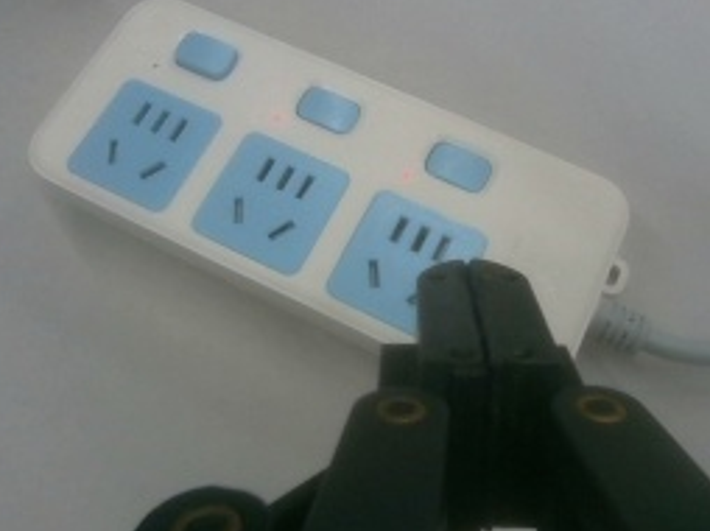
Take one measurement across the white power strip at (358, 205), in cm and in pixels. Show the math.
Real size ≈ 16.4 cm
Edges: (73, 83), (594, 307)
Apparent size = sqrt((594 - 73)^2 + (307 - 83)^2) = 567 px
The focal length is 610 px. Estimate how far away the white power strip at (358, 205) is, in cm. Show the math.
Distance from the camera = focal length * real size / apparent size = 610 * 16.4 / 567 = 17.6 cm
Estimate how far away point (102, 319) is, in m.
0.187
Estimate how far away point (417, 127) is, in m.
0.177
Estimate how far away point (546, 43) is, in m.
0.220
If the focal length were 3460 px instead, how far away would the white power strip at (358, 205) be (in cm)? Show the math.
Distance from the camera = focal length * real size / apparent size = 3460 * 16.4 / 567 = 100.1 cm
